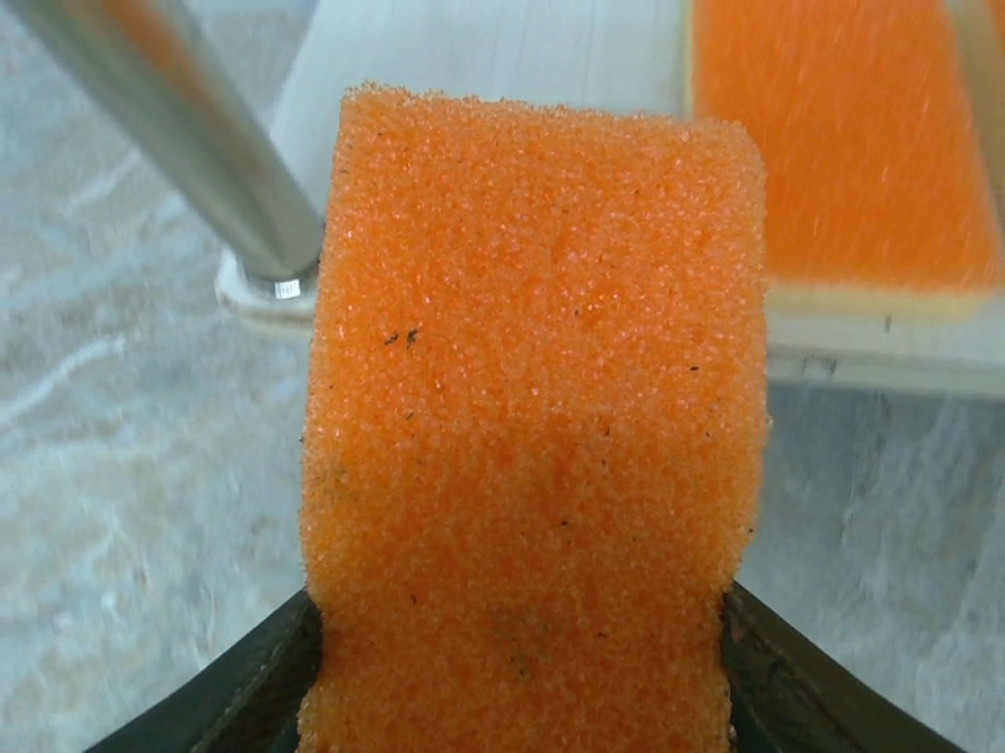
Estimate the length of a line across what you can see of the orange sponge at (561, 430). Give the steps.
True span ≈ 6.2 cm
Opposite edges: (307, 418), (762, 441)
Span in pixels = √((762 - 307)² + (441 - 418)²) = 456 px
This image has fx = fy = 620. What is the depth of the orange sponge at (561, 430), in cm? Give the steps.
Distance from the camera = focal length · true span / span in pixels = 620 · 6.2 / 456 = 8.4 cm
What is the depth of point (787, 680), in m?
0.07
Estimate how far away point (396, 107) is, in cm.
9.0
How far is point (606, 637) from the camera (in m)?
0.08
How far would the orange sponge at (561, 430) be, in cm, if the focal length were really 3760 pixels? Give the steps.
Distance from the camera = focal length · true span / span in pixels = 3760 · 6.2 / 456 = 51.1 cm
